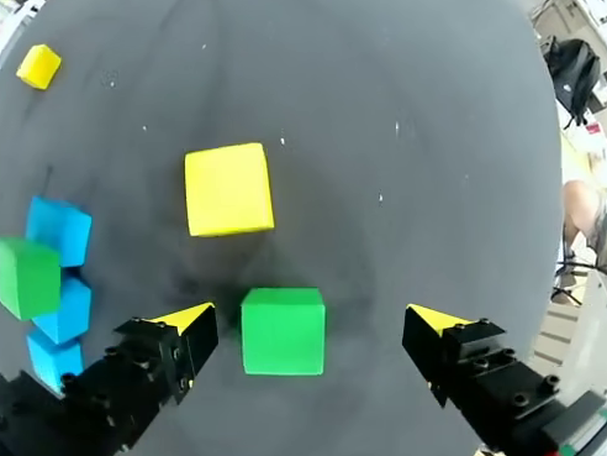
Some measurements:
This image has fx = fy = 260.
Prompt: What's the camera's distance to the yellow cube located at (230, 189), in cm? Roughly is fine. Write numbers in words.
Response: Nine centimetres

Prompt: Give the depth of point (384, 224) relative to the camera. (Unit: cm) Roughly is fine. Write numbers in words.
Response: Twelve centimetres

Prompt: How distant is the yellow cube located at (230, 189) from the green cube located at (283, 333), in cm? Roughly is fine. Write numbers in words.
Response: Five centimetres

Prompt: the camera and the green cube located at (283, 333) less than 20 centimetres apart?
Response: Yes

